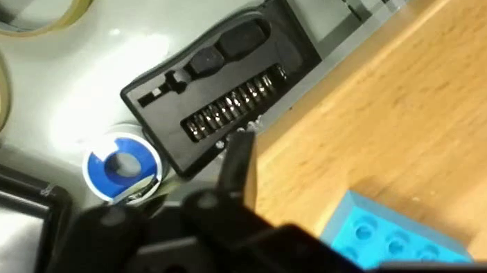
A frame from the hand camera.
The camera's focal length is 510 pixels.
Input: I'm wondering whether the white-and-blue roll is less wide than 0.1 meters. Yes or no?
Output: yes
Input: distance camera the white-and-blue roll
Give it in metres. Reply in plain English.
Output: 0.365 meters or so.
